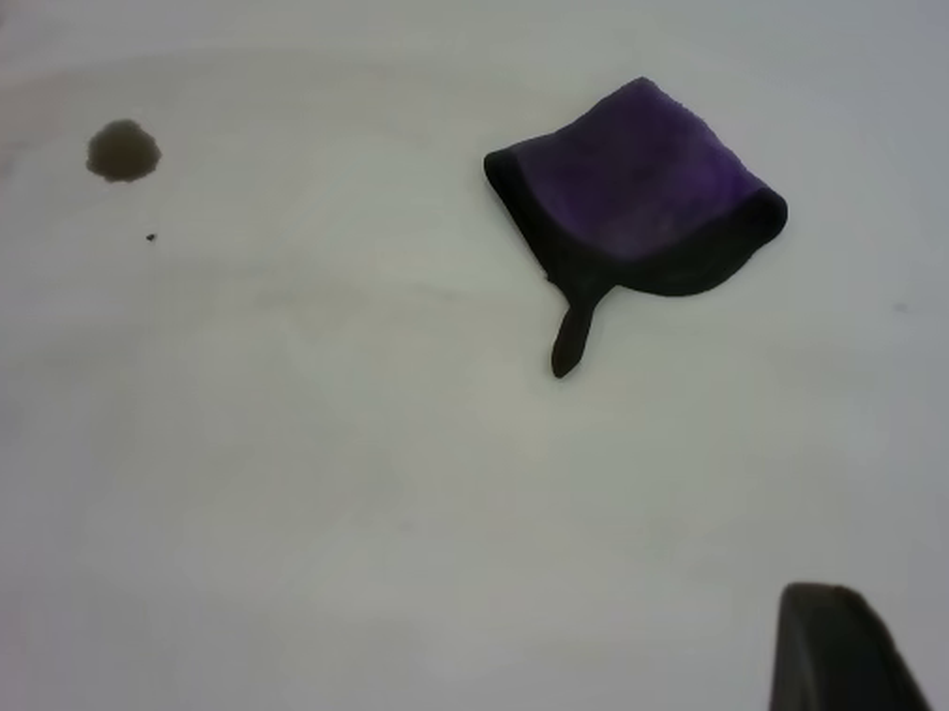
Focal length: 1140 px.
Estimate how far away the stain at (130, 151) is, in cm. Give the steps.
True span ~ 3.6 cm
Endpoints: (89, 151), (160, 151)
Span in pixels = 160 - 89 = 71 px
Depth = focal length * true span / span in pixels = 1140 * 3.6 / 71 = 57.8 cm
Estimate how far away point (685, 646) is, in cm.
47.2
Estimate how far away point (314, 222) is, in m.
0.576
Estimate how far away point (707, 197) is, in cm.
57.7
